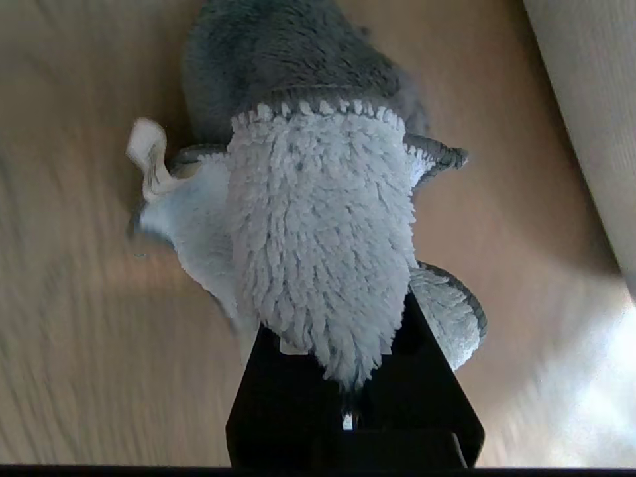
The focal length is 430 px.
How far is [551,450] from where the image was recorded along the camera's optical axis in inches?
19.68

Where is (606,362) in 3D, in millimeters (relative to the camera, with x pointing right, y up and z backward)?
(296, -128, -456)

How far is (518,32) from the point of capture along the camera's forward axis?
0.806 ft

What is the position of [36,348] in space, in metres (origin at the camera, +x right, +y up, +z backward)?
(-0.132, -0.051, -0.194)

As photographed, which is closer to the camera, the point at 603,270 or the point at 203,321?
the point at 203,321

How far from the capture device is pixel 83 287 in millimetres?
194

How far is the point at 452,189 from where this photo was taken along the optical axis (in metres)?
0.28

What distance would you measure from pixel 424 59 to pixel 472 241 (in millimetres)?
130

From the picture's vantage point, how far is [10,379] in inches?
7.60

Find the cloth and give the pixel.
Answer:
(319, 252)

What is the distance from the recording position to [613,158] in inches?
10.14

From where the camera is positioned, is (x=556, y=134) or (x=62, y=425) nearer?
(x=62, y=425)

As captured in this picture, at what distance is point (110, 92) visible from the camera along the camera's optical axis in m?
0.17

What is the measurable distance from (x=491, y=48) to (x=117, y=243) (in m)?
0.22

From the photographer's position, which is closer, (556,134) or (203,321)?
(203,321)

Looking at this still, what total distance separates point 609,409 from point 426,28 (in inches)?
19.81

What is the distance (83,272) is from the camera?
7.55 inches

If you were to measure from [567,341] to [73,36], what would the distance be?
44.5 cm
